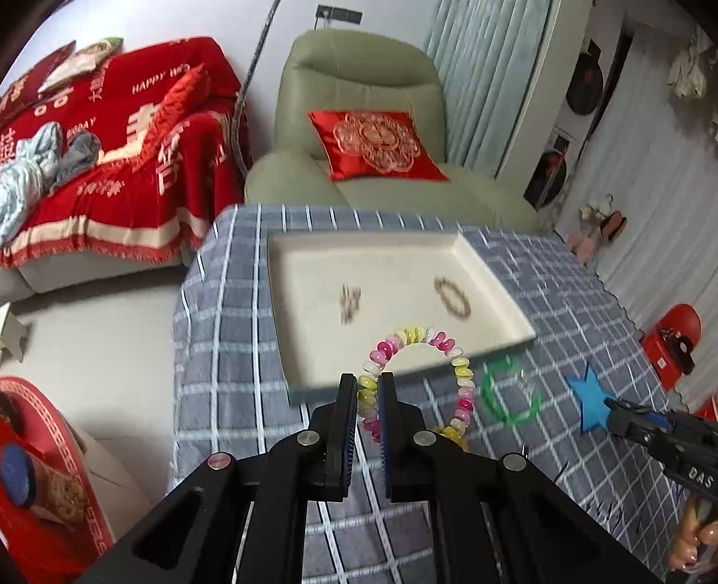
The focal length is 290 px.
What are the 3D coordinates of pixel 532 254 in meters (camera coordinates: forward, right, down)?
(0.520, 0.360, -0.083)

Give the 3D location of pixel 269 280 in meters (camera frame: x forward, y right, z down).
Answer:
(0.298, -0.095, -0.013)

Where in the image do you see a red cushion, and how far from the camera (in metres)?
(375, 144), 0.883 metres

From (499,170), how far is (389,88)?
0.642 m

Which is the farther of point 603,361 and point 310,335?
point 603,361

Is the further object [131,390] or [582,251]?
[582,251]

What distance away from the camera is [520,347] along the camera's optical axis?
0.298 metres

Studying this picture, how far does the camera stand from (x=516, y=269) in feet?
1.500

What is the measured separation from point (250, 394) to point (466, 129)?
55.91 inches

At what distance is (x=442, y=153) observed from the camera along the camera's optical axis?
4.101 ft

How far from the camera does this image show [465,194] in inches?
35.61

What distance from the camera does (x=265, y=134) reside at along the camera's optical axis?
4.444 feet

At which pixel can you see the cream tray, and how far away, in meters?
[479,280], 0.396 meters

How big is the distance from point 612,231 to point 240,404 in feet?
8.174

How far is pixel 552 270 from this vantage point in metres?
0.494

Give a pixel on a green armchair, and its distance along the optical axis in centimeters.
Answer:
[361,81], 100.6 centimeters

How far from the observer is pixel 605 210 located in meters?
1.582

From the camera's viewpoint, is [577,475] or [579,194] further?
[579,194]

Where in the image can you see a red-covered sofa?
(117,151)

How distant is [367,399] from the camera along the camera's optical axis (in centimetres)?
12.7

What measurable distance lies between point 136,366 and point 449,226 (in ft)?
3.336
